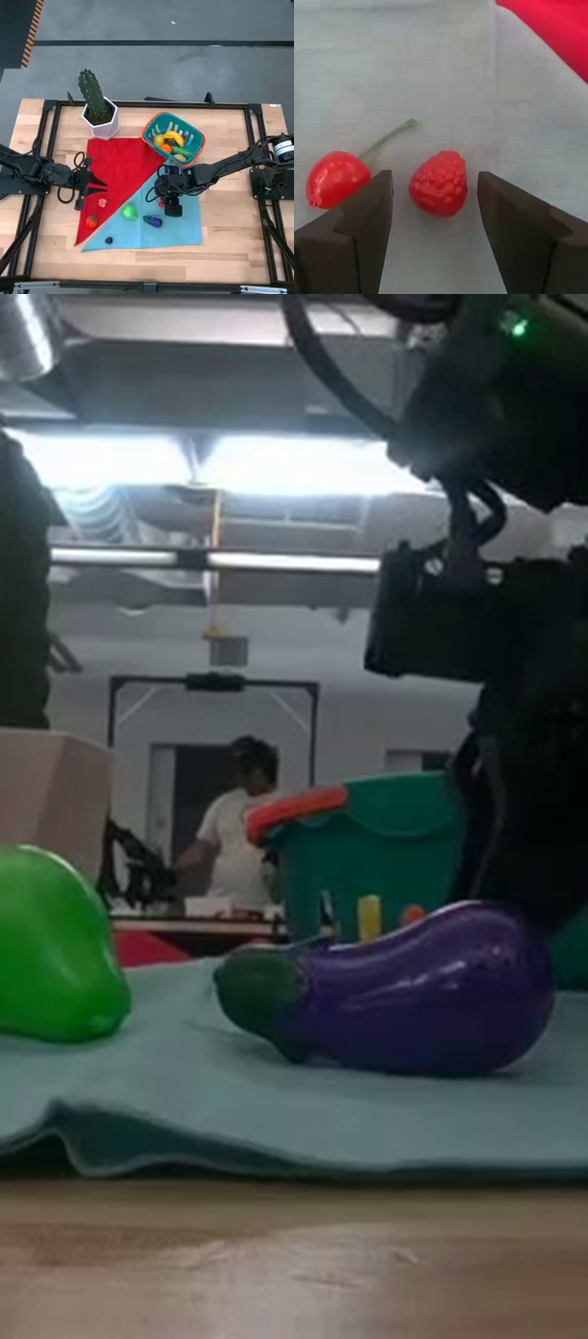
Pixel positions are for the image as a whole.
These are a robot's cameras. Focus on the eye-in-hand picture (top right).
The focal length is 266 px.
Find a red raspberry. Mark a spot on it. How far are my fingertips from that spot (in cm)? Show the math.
Where the fingertips would meet: at (435, 191), depth ≈ 10.9 cm
Red raspberry: at (439, 184), depth ≈ 9.8 cm
Forward = object depth − fingertip depth = 9.8 − 10.9 = -1.1 cm
Right of the fingertips ≈ 0.0 cm
Down from the fingertips ≈ -0.4 cm
Straight-line distance = √(forward² + right² + down²) = √((-1.1)² + 0.0² + (-0.4)²) = 1.2 cm
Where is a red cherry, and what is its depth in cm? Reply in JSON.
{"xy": [336, 177], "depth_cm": 9.9}
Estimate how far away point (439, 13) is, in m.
0.125
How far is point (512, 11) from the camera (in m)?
0.125
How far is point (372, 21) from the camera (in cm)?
12.6
